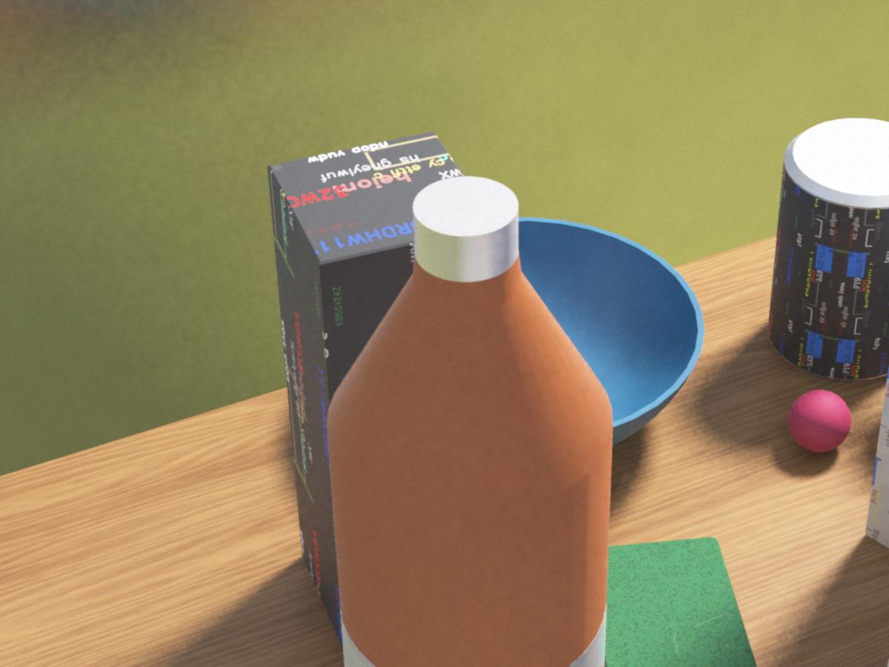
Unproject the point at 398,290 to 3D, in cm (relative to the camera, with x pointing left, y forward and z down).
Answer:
(1.7, 76.0, -1.6)

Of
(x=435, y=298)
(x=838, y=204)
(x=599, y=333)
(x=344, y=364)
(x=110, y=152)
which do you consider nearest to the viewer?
(x=435, y=298)

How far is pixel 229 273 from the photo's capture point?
1229 mm

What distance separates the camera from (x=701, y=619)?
834 mm

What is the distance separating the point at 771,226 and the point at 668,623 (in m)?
0.622

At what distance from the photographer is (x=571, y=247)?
1.034m

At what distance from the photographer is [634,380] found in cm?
99.5

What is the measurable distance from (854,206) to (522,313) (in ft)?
1.263

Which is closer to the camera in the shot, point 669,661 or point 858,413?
point 669,661

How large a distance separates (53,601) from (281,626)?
10.2cm

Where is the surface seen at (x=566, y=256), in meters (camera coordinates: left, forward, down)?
(-0.061, 1.035, -0.039)

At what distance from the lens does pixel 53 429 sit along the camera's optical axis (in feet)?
4.057

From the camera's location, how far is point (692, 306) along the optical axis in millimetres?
977

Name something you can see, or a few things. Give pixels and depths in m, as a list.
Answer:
- ball (819, 421): 0.949 m

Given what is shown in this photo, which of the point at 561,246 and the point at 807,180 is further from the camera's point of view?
the point at 561,246

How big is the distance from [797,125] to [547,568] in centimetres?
80.1

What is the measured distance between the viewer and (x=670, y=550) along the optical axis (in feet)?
2.843

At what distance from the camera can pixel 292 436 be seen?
87.5cm
